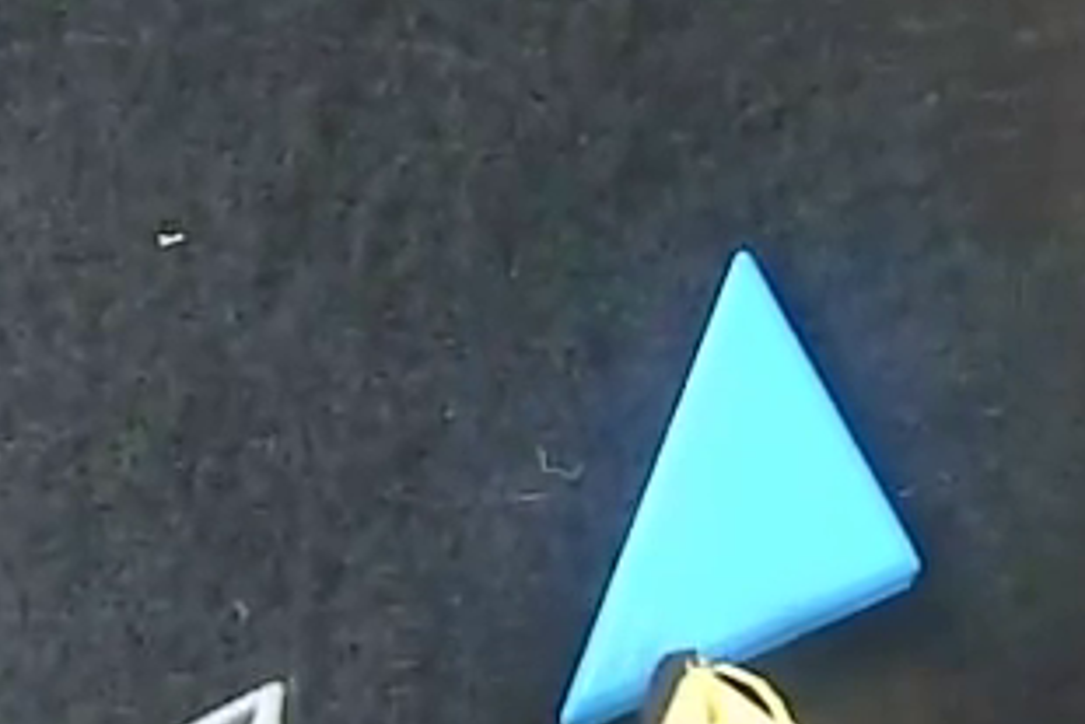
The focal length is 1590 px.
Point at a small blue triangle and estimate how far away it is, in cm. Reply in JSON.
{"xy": [754, 512], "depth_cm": 14.0}
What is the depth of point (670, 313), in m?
0.153
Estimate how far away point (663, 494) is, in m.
0.143
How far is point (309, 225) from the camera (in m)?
0.165
